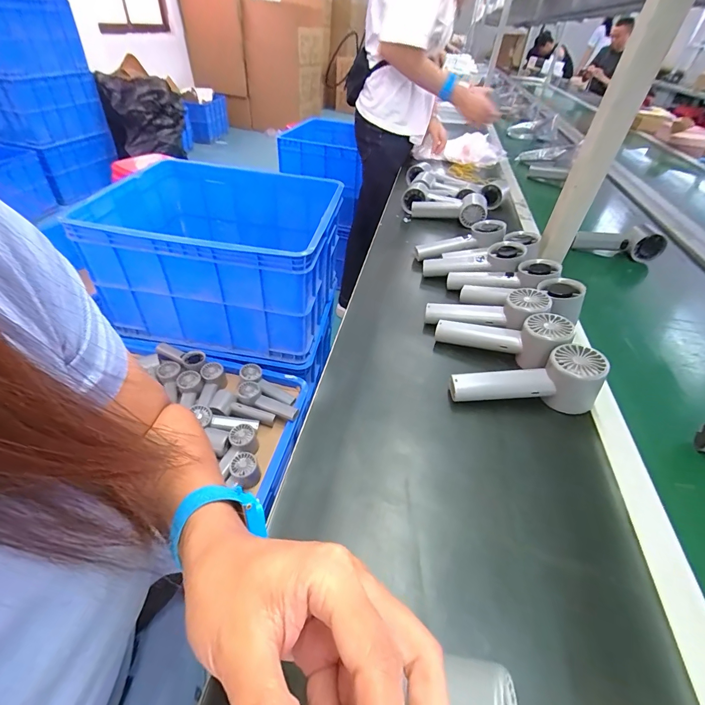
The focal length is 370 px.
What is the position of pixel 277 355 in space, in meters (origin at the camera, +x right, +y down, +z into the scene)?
(-0.209, 0.008, 1.014)

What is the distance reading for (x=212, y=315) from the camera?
3.145 ft

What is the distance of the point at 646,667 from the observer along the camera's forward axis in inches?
9.65

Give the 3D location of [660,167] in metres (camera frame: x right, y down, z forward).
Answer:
(1.330, -0.798, 1.578)

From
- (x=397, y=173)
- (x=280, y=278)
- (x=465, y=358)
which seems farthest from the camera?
(x=397, y=173)

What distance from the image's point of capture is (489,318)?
0.50 meters

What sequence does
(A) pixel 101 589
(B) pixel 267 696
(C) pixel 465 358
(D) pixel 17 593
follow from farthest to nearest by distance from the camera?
(C) pixel 465 358, (A) pixel 101 589, (D) pixel 17 593, (B) pixel 267 696

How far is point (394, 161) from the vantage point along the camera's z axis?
43.56 inches

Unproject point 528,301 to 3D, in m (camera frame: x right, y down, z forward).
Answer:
(0.231, -0.066, 0.480)

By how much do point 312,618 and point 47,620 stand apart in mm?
110

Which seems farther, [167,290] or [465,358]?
[167,290]

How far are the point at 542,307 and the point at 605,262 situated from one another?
415mm

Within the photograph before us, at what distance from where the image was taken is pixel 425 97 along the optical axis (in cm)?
101.4

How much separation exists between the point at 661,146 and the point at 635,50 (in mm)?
1781

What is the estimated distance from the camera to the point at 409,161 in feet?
3.68

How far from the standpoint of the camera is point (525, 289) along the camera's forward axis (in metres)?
0.49

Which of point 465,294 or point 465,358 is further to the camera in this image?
point 465,294

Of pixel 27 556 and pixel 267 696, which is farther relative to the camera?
pixel 27 556

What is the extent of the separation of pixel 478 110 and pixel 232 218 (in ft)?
2.72

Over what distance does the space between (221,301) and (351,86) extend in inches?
31.81

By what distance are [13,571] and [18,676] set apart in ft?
0.12

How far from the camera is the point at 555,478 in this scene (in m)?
0.36

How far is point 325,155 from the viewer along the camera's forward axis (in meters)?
1.51
